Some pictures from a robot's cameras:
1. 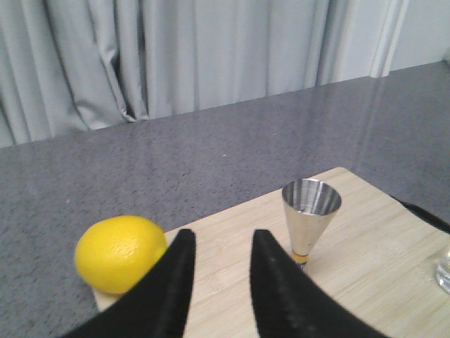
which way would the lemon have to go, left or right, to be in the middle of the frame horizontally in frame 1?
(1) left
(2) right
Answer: 2
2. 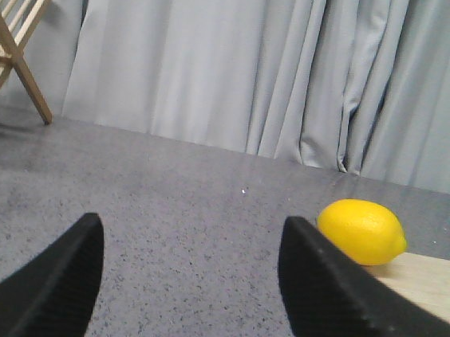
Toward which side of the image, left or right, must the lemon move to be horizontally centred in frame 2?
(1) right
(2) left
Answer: 2
